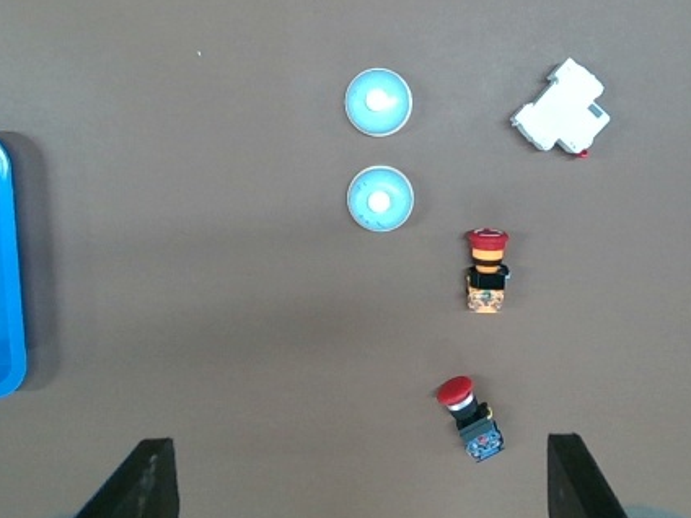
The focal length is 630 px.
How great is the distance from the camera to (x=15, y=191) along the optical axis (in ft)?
2.143

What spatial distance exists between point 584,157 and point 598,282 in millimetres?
125

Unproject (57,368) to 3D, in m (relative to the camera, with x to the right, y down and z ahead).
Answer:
(-0.294, 0.112, 0.684)

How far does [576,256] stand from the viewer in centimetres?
60.2

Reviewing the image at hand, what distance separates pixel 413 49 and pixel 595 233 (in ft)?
0.823

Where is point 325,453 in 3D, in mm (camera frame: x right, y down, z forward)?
(-19, 200, 670)

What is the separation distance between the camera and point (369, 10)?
0.582 m

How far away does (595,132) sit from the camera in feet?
1.791

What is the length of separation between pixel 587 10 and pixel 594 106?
3.80 inches

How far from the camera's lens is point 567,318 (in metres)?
0.614

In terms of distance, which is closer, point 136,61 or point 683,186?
point 683,186

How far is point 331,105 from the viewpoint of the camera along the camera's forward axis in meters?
0.603

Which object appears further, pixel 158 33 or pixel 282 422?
pixel 282 422

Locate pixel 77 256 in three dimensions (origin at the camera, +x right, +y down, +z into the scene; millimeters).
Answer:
(-267, -4, 659)

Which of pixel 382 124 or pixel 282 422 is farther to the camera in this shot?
pixel 282 422

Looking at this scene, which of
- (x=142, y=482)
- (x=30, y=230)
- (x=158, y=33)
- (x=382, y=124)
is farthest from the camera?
(x=30, y=230)

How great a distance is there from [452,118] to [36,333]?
47.5cm

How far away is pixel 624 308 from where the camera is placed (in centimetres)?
60.6

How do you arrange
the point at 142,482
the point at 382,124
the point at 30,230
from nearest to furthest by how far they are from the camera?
the point at 142,482, the point at 382,124, the point at 30,230

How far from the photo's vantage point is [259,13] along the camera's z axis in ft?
1.950

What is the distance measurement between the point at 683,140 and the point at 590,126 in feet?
0.345

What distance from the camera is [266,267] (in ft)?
2.100

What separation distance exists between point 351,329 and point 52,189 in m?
0.327
